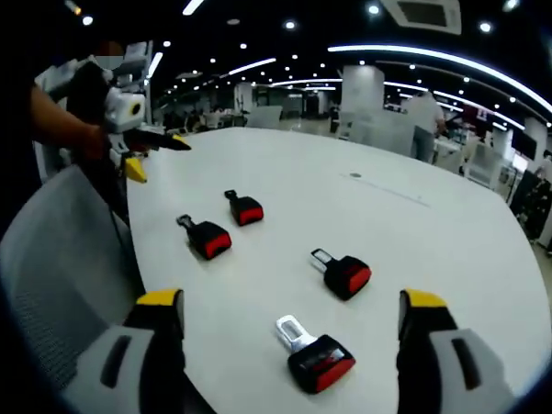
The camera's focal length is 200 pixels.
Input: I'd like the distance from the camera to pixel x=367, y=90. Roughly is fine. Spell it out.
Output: Thirteen feet.
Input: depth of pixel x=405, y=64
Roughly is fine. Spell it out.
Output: Ten feet.
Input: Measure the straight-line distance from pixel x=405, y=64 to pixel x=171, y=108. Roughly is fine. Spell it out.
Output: Twenty-two feet.
